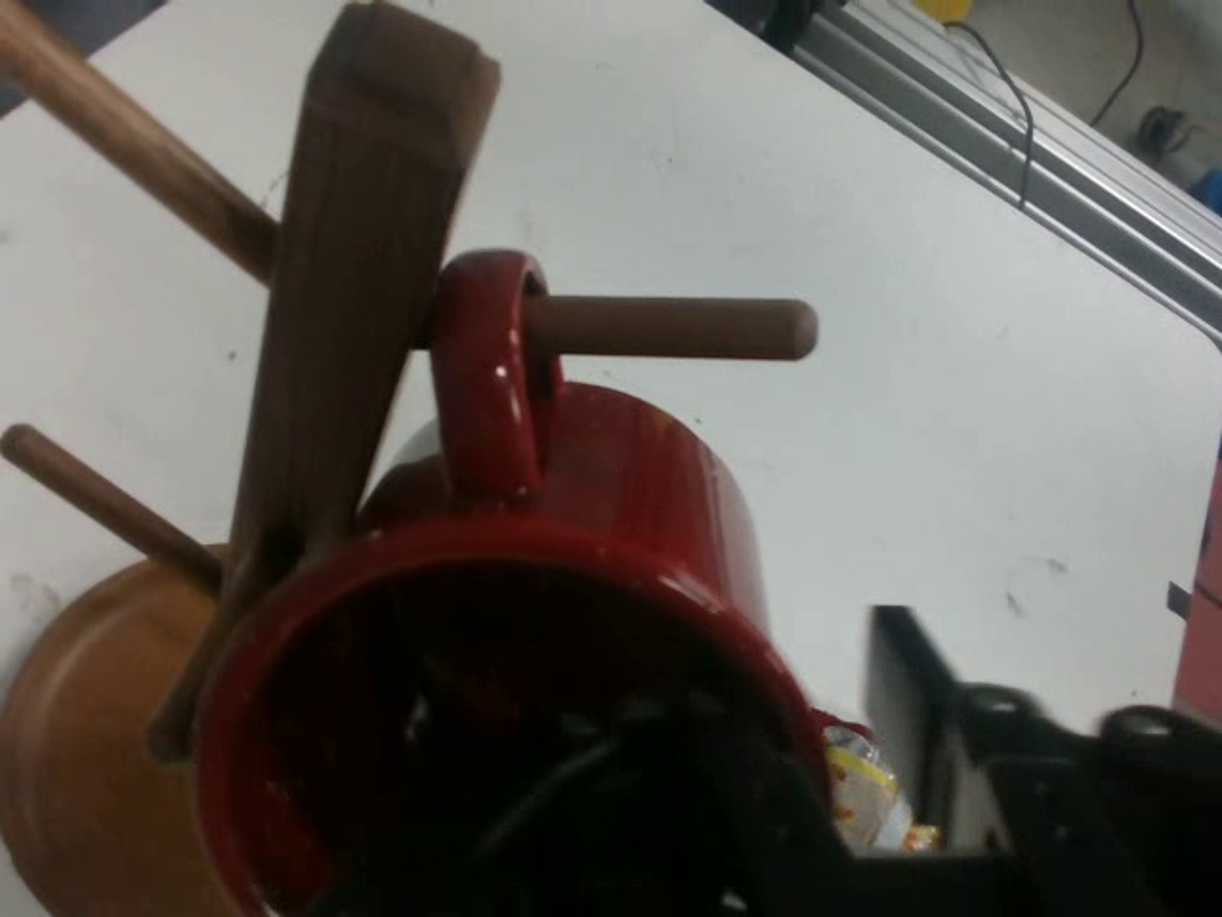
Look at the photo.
length the horizontal peg at (x=669, y=325) please
Tell me briefly. -> Roughly 43 mm.
Checking: how far is the horizontal peg at (x=669, y=325) from my camera right now? Answer in a sentence. -> The camera is 174 mm from the horizontal peg at (x=669, y=325).
